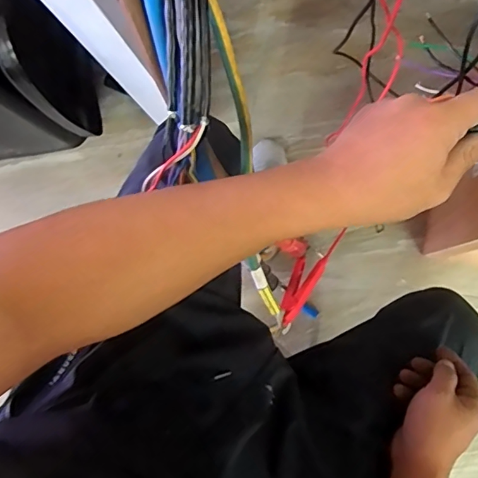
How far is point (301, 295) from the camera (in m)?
0.451
